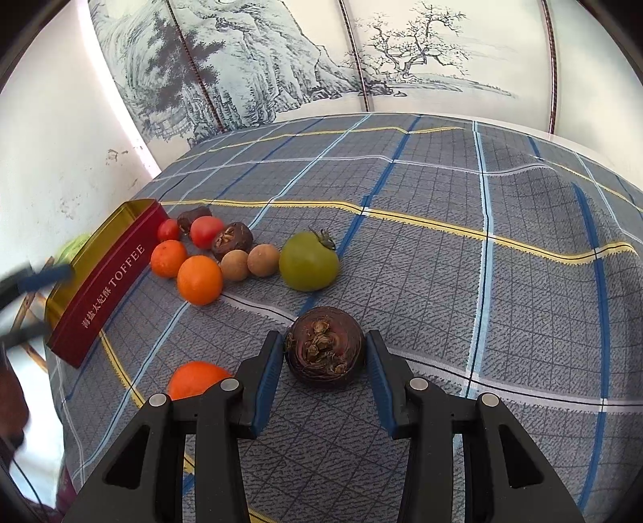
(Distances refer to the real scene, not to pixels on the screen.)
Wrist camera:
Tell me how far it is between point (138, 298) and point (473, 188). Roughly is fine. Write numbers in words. thirty-five centimetres
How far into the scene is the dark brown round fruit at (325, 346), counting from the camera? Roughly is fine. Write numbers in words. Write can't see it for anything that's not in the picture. eleven centimetres
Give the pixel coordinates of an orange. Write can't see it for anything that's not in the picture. (193, 378)
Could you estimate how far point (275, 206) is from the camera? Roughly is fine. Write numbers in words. twenty-four centimetres
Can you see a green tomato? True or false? true
